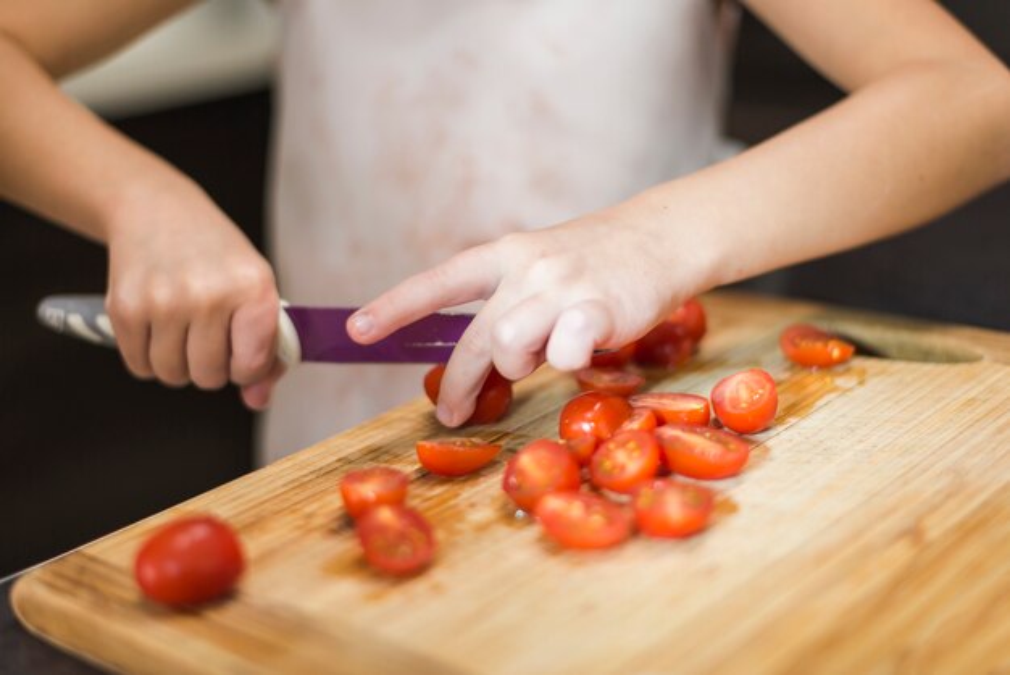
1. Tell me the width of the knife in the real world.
2.4 cm
